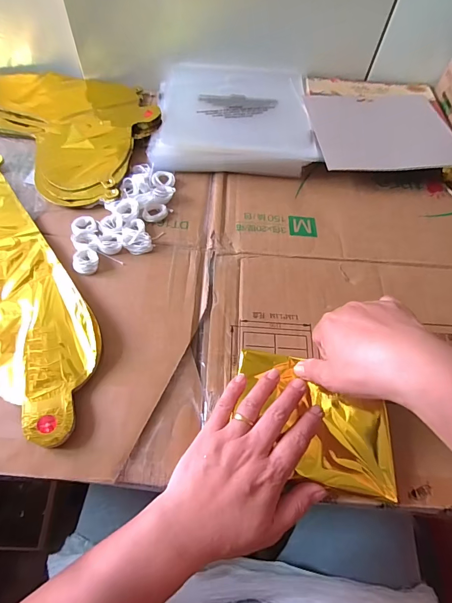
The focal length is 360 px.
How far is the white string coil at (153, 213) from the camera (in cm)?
43.5
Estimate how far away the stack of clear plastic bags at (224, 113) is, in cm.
52.5
